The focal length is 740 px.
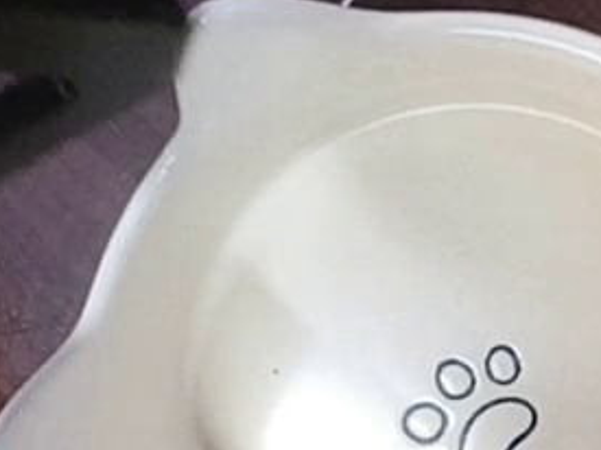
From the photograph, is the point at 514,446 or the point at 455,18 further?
the point at 514,446

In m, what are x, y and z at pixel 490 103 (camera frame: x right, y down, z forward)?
(0.032, -0.021, 0.123)

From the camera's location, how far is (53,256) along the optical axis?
0.177 m

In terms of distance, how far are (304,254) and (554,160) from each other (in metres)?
0.049

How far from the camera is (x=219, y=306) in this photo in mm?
143

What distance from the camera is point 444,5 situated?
0.141m

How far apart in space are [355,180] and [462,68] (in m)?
0.030

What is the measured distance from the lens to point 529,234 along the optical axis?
12.3cm

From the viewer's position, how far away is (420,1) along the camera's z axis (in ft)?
0.469

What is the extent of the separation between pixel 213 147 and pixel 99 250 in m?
0.062

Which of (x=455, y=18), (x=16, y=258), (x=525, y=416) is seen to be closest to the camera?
(x=455, y=18)

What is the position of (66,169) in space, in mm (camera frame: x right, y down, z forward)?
(-58, -14, 176)

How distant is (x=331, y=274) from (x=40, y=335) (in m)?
0.085

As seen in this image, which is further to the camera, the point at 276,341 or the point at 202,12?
the point at 276,341

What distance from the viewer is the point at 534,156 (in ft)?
0.398

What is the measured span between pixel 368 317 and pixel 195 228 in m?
0.035

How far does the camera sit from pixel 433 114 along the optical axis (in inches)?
5.02

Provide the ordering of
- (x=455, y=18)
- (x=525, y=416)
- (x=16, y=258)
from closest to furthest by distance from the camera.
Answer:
(x=455, y=18)
(x=525, y=416)
(x=16, y=258)

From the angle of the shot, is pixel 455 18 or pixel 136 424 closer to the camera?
pixel 455 18

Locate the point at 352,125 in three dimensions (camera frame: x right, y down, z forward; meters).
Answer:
(0.009, -0.018, 0.132)

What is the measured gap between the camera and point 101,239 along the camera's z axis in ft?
0.563

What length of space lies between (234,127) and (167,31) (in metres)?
0.038

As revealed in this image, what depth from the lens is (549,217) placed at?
0.122 meters
